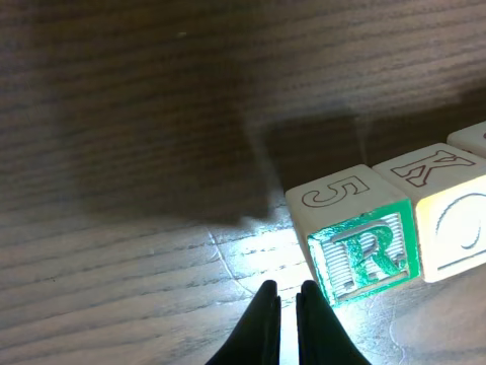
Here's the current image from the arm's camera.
Q: Would the green block near (x=362, y=248) make it through a 1 centimeter-wide passage?
A: No
B: Yes
A: A
Q: Say the depth of the green block near (x=362, y=248).
A: 9 centimeters
B: 4 centimeters
C: 6 centimeters
A: A
